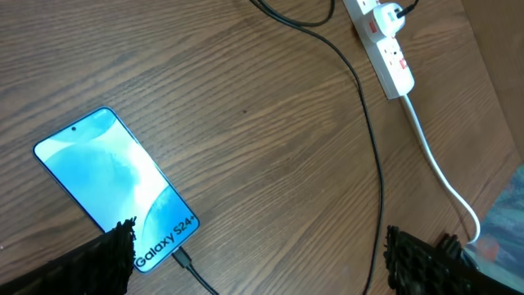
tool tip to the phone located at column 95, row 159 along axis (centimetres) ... 14.8
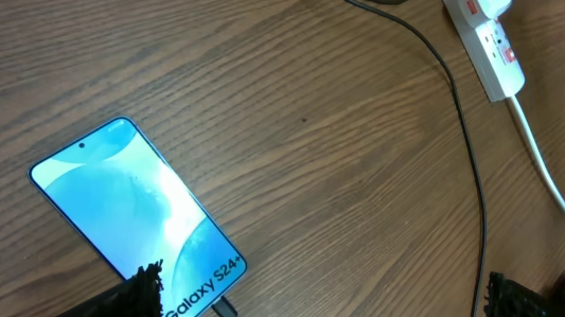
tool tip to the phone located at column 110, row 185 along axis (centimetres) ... 14.8
